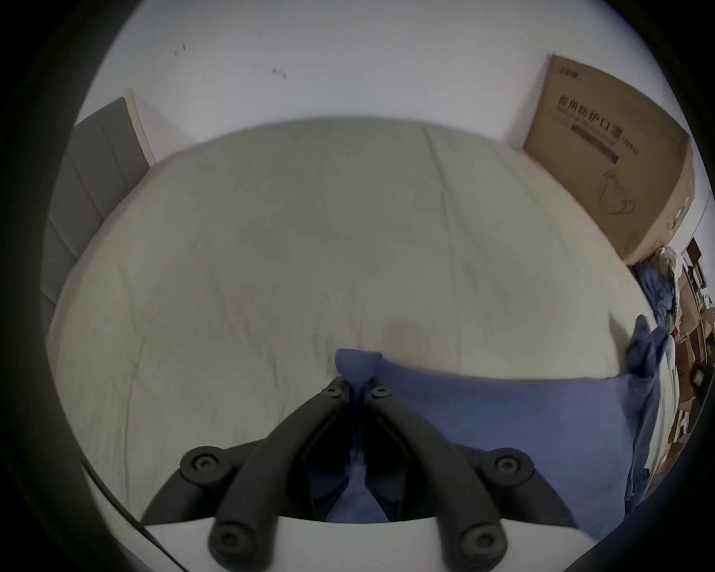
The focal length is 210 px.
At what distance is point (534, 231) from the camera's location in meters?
0.24

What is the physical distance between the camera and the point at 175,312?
15.4 cm

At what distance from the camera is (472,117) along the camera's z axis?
51.4cm

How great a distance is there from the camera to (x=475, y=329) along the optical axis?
0.517 ft

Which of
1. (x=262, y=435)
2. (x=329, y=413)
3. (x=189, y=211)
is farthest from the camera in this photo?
(x=189, y=211)

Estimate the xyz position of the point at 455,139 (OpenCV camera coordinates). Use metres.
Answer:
(0.268, -0.405, 0.445)

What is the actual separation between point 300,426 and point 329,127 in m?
0.59

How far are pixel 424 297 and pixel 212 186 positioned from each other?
1.201 feet

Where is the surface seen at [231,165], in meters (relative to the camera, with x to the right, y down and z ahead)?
(-0.245, -0.234, 0.316)

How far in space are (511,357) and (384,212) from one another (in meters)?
0.20

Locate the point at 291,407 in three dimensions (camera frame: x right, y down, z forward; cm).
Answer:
(-4.5, 8.2, 12.4)

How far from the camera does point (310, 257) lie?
192 millimetres

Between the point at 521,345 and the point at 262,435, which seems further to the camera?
the point at 521,345

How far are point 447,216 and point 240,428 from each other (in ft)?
0.96

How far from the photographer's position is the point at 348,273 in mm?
183

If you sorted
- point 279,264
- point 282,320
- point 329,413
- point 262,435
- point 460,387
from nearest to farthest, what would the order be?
point 329,413
point 262,435
point 460,387
point 282,320
point 279,264

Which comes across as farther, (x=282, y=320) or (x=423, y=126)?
(x=423, y=126)

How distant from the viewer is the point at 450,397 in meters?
0.13

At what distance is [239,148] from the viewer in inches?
14.74

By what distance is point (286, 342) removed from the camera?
148 mm

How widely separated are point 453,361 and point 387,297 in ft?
0.24

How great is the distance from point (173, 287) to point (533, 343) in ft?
1.20

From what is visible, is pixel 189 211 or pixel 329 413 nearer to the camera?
pixel 329 413
